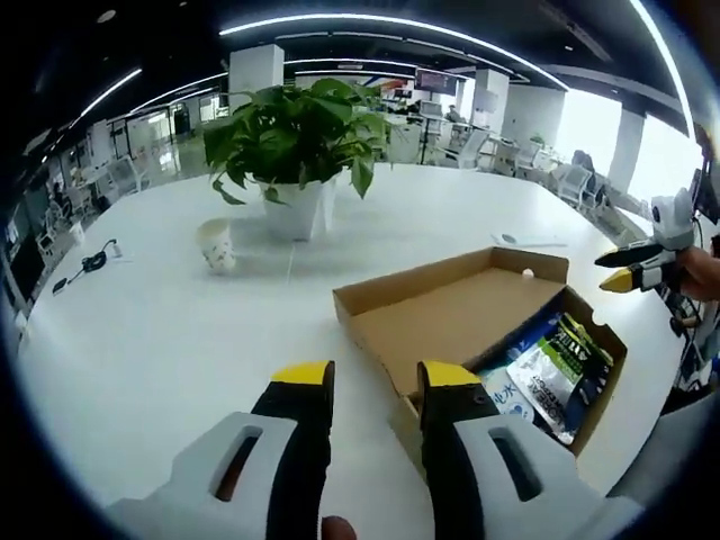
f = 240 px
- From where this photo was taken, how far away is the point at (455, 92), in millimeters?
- It's about 2659 mm away.
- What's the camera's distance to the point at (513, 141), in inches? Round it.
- Around 128 in.
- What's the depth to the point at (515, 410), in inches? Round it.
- It's roughly 6 in from the lens.
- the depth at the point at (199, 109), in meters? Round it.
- 3.55 m or so.
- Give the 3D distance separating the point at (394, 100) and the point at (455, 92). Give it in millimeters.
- The distance is about 2800 mm.
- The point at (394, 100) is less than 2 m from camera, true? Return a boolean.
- false
